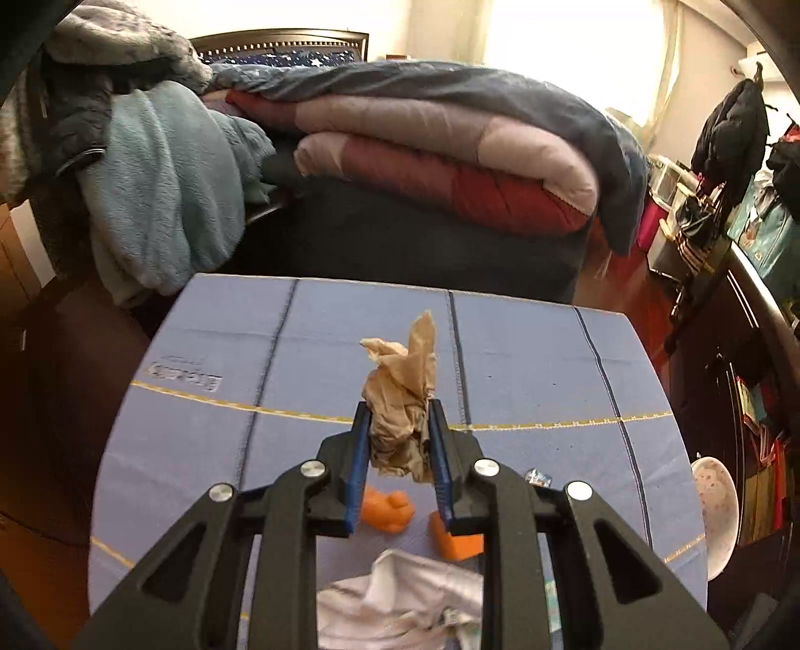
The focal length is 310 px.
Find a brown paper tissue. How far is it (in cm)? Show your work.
Pixel: (398, 389)
Edges: (364, 397), (430, 396)
Size in the image = √((430 - 364)² + (397 - 396)²) = 66 px
Physical size ≈ 2.4 cm
Distance from the camera = focal length × physical size / size in the image = 310 × 2.4 / 66 = 11.3 cm
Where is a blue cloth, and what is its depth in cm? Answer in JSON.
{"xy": [540, 104], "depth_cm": 30.7}
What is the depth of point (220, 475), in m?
0.18
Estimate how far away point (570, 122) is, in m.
0.29
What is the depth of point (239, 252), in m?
0.56
